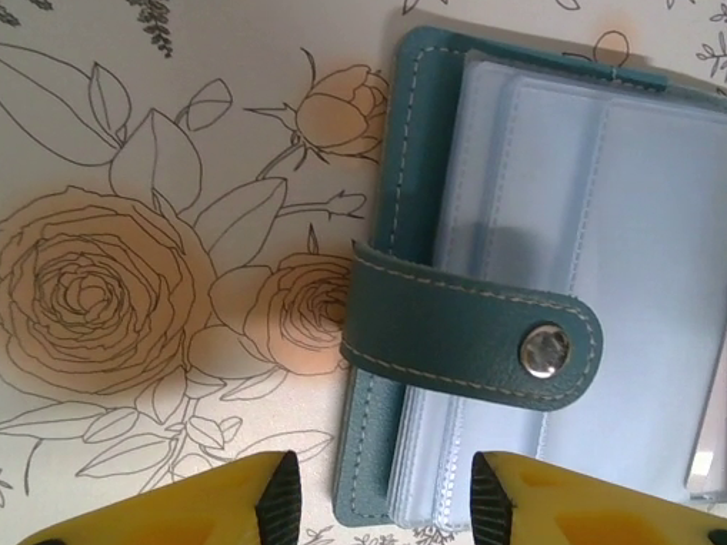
| distant one of pixel [429, 20], pixel [269, 522] | pixel [429, 20] |
| distant one of pixel [82, 525], pixel [242, 10] | pixel [242, 10] |
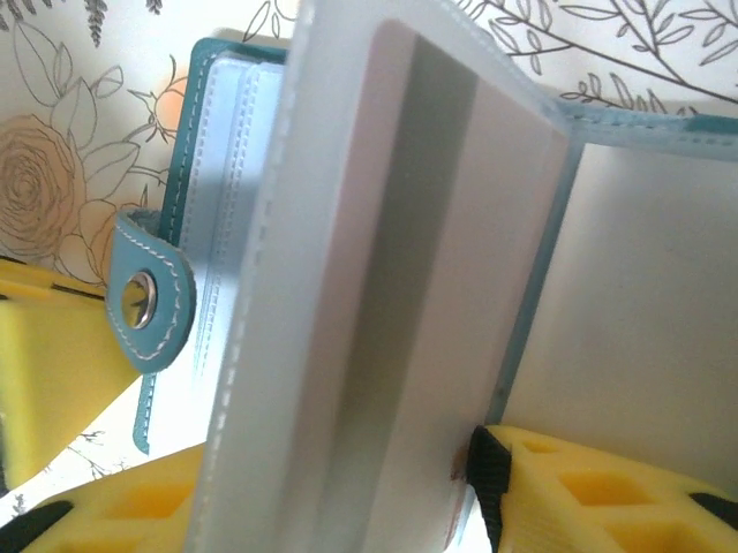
| distant one of pixel [612, 315], pixel [177, 116] | pixel [177, 116] |
| distant one of pixel [540, 309], pixel [89, 442] | pixel [89, 442] |
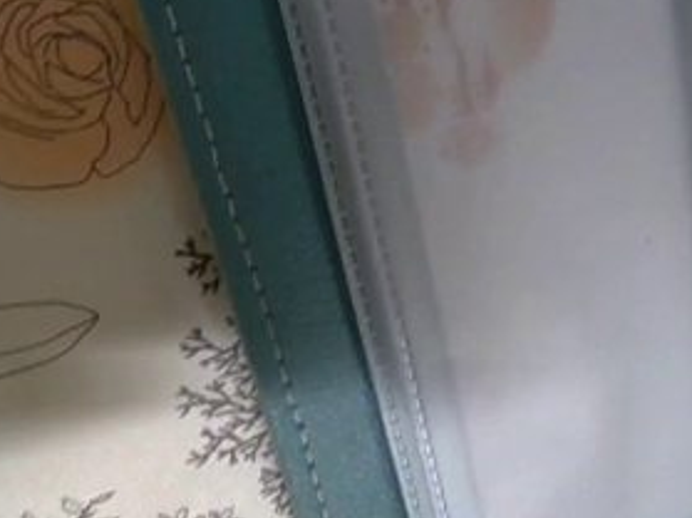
| distant one of pixel [641, 439], pixel [460, 53] | pixel [641, 439] |
